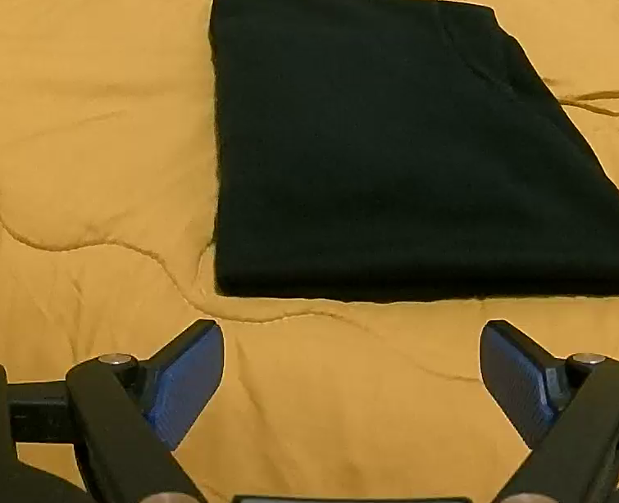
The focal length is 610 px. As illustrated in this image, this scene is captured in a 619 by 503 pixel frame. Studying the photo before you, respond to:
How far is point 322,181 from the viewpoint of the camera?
1.268 feet

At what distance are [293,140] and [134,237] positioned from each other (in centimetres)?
13.8

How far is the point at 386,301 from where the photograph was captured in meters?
0.333

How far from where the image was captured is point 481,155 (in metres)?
0.434

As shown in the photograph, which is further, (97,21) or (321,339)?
(97,21)

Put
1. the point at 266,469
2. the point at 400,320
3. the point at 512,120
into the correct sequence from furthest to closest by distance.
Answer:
the point at 512,120
the point at 400,320
the point at 266,469

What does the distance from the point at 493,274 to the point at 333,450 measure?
157 millimetres

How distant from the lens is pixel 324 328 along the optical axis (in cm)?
30.9

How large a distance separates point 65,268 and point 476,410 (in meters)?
0.223

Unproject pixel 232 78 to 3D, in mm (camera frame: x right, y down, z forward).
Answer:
(-61, -134, 460)

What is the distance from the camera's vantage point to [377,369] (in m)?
0.294

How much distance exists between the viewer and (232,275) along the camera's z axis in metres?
0.318

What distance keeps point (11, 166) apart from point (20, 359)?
0.132 m

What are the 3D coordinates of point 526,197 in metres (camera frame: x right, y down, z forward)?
(0.151, -0.036, 0.406)

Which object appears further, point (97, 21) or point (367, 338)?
point (97, 21)

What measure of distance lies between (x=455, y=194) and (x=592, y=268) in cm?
10.4

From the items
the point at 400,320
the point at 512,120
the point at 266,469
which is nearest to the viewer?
the point at 266,469

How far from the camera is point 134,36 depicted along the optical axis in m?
0.494

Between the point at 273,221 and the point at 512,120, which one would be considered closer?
the point at 273,221

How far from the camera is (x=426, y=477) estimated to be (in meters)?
0.259

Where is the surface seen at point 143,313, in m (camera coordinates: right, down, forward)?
(-0.084, 0.032, 0.304)

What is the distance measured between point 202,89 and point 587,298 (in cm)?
32.0

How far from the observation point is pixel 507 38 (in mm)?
569
